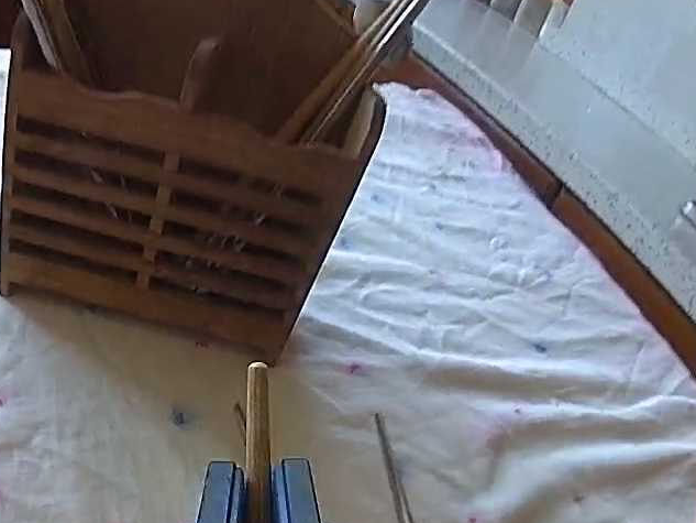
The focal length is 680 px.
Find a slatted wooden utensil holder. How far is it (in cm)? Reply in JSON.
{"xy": [163, 214], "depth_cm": 27.8}
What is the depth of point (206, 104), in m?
0.250
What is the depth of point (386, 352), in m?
0.358
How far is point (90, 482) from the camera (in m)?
0.250
